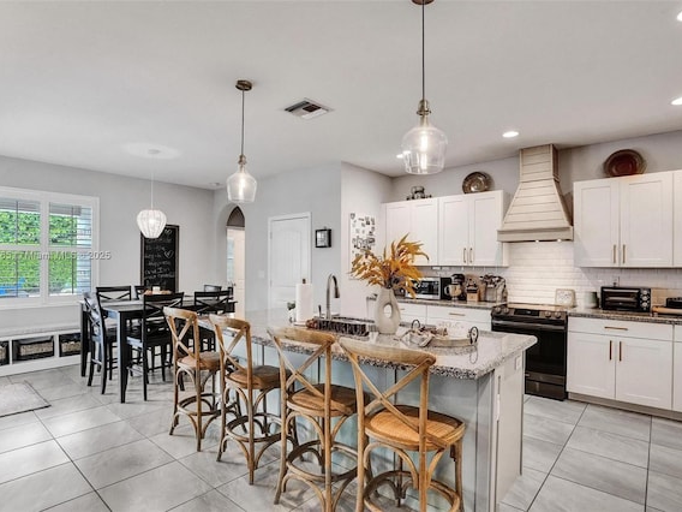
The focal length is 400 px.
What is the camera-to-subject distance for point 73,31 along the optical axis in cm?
228

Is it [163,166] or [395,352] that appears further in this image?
[163,166]

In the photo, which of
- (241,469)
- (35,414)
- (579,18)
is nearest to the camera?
(579,18)

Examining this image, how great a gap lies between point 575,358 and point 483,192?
6.95ft

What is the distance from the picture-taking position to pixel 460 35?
7.60ft

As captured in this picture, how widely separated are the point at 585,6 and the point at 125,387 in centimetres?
462

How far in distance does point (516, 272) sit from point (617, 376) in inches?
61.4

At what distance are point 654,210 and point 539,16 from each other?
266 cm

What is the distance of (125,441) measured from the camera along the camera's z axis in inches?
119

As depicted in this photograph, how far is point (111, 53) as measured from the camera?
2.52 m

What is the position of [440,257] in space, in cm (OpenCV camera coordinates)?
(130, 2, 518)

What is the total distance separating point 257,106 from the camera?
3.38m

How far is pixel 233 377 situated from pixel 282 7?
2224 millimetres

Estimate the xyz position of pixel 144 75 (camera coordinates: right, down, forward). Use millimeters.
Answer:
(-1393, -1282, 2807)

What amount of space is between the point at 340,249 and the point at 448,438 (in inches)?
142

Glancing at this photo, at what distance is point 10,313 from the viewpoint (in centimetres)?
506

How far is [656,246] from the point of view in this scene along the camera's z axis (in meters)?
3.78

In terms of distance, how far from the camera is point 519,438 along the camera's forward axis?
2.46 meters

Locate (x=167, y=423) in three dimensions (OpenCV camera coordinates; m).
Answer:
(-1.47, 1.42, 3.36)

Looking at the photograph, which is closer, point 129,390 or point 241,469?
point 241,469

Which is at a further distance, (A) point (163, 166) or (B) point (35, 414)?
(A) point (163, 166)

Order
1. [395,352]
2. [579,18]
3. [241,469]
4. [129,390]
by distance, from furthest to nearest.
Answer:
[129,390]
[241,469]
[579,18]
[395,352]

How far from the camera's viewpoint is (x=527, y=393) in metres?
4.18
